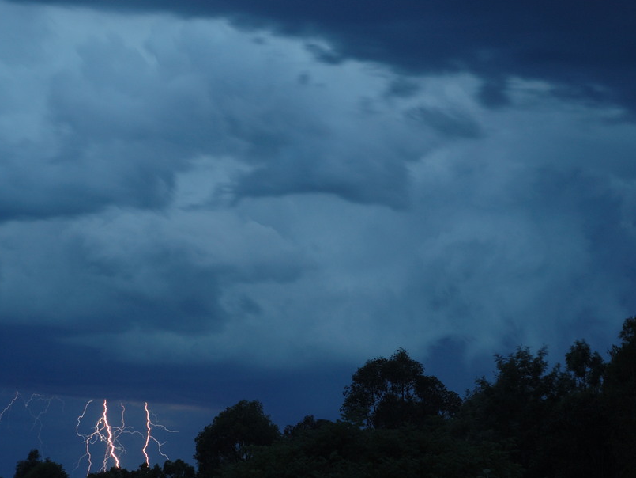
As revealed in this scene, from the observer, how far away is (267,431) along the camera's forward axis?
47.8 metres

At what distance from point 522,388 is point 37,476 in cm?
3119

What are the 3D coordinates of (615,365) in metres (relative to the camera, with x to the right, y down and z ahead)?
(16.58, 7.07, 44.33)

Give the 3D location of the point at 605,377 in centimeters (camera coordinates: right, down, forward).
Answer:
(1727, 837, 4763)

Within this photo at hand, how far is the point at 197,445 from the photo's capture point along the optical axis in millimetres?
49397

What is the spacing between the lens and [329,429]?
18.1 m

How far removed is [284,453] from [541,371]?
1591 inches

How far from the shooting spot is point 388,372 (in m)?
57.3

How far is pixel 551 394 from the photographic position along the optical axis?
5350cm

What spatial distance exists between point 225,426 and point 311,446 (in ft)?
105

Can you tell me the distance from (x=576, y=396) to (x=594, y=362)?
10.3 m

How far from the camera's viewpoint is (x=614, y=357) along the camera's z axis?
4484 cm

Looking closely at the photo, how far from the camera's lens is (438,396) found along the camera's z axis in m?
59.9

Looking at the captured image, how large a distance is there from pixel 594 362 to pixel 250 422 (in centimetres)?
2640

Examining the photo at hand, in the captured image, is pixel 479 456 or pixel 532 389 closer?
pixel 479 456

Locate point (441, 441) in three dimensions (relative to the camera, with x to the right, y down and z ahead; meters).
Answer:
(2.95, 4.85, 18.79)

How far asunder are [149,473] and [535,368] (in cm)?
3198

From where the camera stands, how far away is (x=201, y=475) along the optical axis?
144 ft

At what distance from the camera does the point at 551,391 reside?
2112 inches
